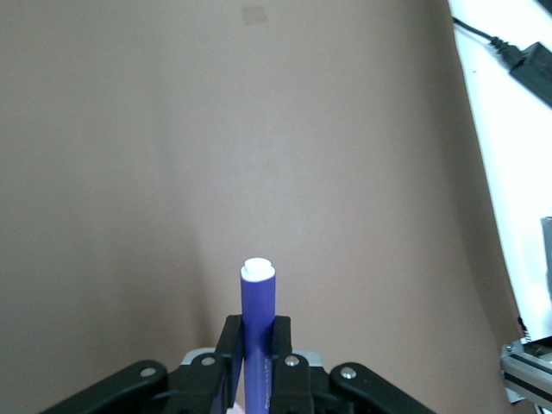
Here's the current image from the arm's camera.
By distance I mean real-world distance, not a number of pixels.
the point at (130,374) to the point at (307,151) straight line: 33.6 centimetres
the point at (179,394) range from camera: 9.4 centimetres
the point at (115,278) z-depth: 36.7 centimetres
